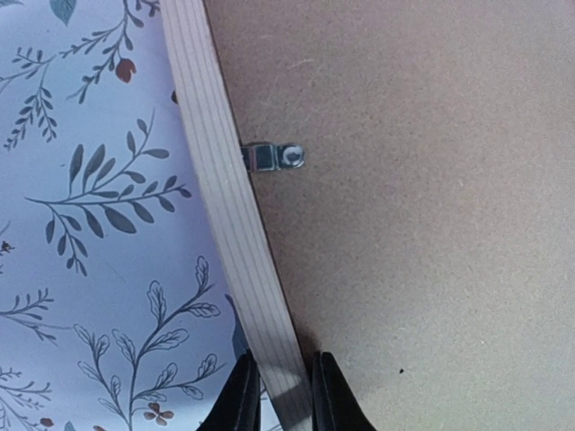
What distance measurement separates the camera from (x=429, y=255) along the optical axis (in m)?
0.104

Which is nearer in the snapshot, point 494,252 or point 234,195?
point 234,195

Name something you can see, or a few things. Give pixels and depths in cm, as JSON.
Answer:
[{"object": "pale wooden rail", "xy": [216, 180], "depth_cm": 8.7}]

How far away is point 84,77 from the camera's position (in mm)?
94

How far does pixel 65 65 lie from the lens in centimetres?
9.2

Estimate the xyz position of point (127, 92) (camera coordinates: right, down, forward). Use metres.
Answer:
(-0.058, -0.044, 0.097)

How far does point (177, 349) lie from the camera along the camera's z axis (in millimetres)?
100

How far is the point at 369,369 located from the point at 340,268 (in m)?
0.042

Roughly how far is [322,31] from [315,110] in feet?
0.106

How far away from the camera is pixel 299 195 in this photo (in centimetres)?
9.7

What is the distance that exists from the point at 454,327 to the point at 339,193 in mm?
74

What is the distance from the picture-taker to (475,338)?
4.26 inches

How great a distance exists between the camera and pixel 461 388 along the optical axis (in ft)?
0.356

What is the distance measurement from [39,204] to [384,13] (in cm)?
15.5

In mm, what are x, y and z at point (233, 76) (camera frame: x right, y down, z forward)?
(-17, -45, 95)

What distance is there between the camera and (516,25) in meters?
0.115
